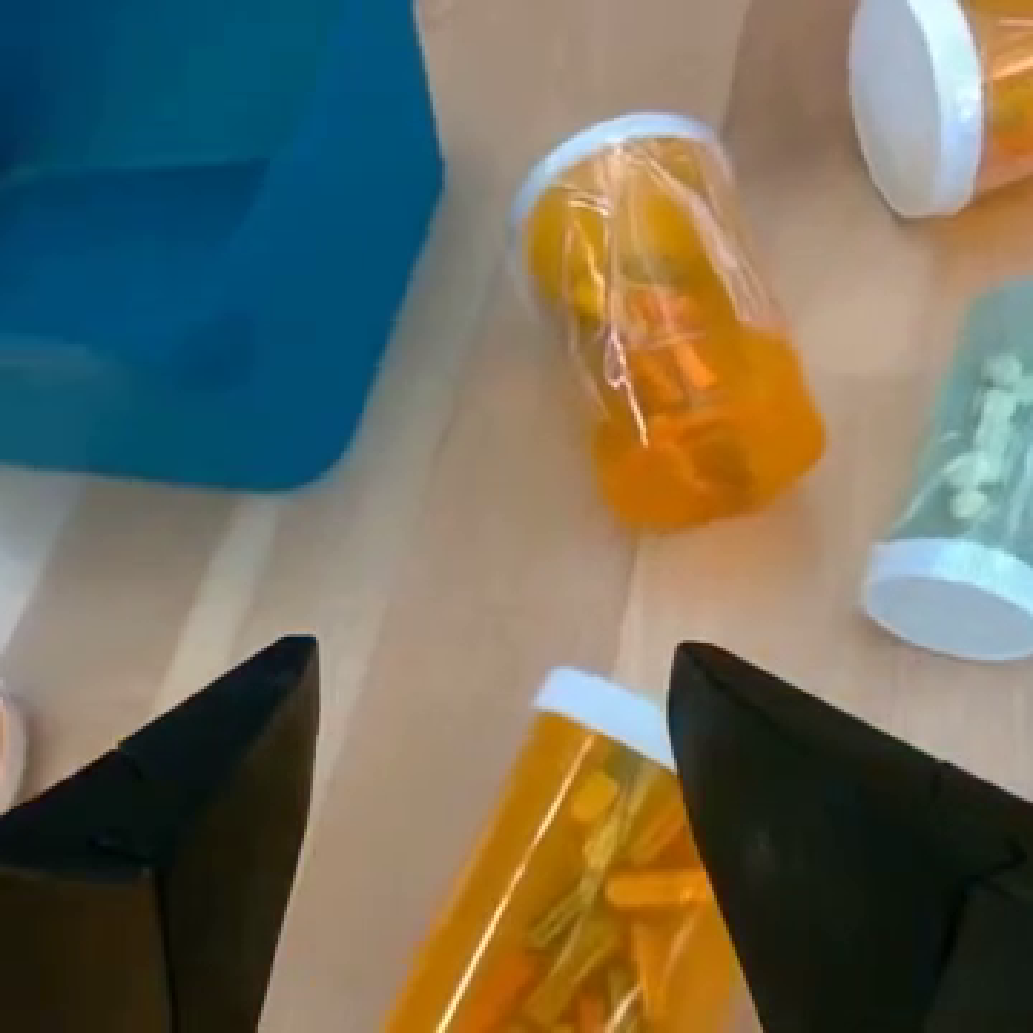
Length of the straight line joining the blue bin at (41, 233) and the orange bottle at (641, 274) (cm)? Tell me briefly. It comes to 20.9 centimetres.
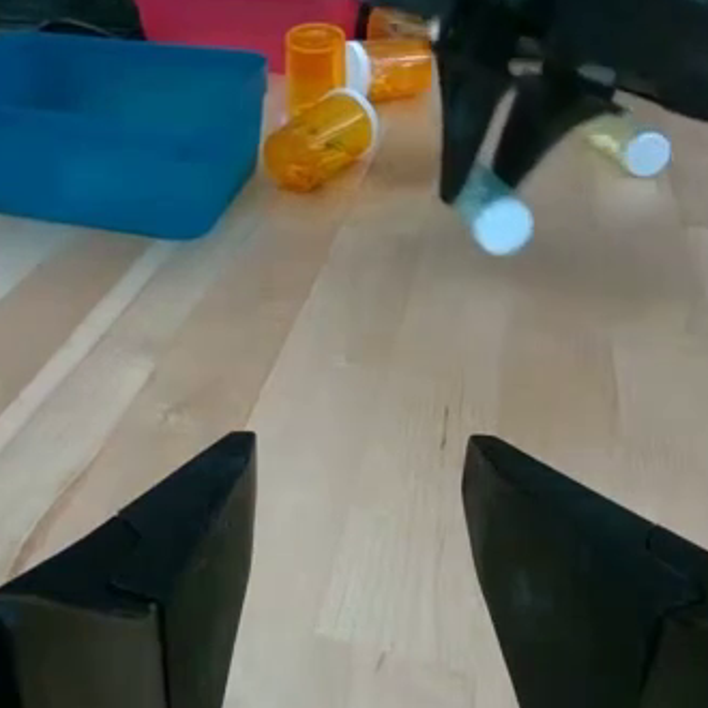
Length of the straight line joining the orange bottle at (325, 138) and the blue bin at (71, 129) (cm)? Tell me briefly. It comes to 14.9 centimetres.
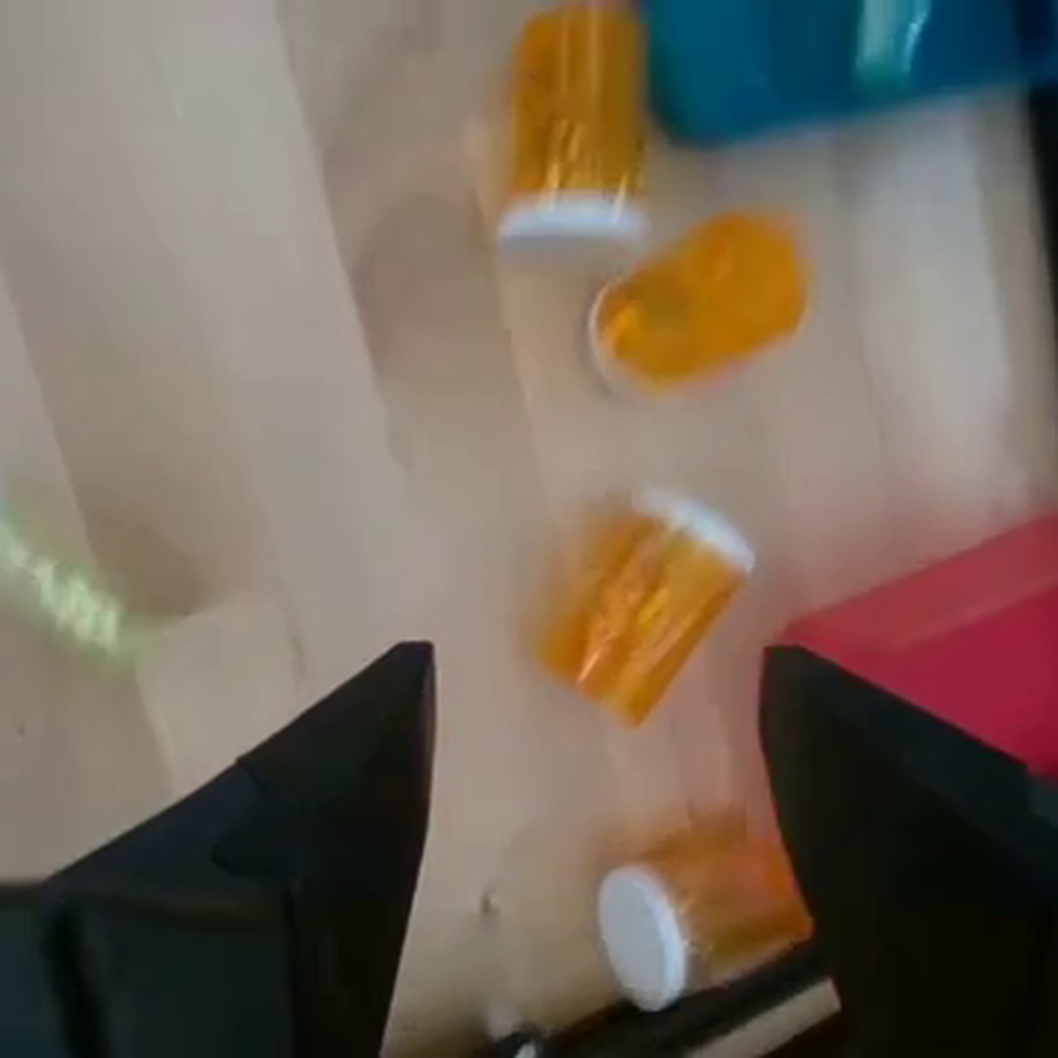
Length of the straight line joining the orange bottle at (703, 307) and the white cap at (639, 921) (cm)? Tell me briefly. It comes to 21.0 centimetres.
